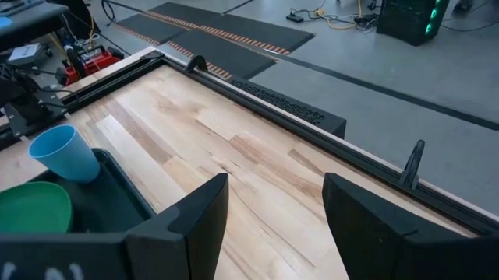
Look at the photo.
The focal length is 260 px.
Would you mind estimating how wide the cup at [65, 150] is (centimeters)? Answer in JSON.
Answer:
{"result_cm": 7.9}
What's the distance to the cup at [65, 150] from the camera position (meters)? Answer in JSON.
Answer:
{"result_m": 0.425}
